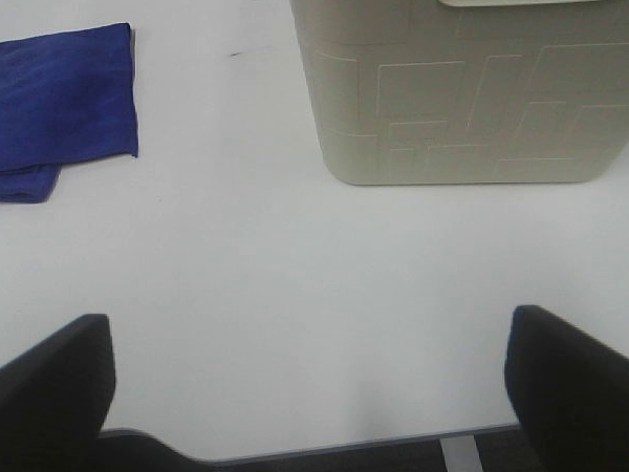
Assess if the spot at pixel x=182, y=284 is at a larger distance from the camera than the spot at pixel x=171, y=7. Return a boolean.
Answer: false
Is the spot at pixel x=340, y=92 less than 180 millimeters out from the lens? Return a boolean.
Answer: false
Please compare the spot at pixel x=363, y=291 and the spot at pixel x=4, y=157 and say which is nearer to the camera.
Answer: the spot at pixel x=363, y=291
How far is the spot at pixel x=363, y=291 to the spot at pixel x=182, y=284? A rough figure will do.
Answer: 124 millimeters
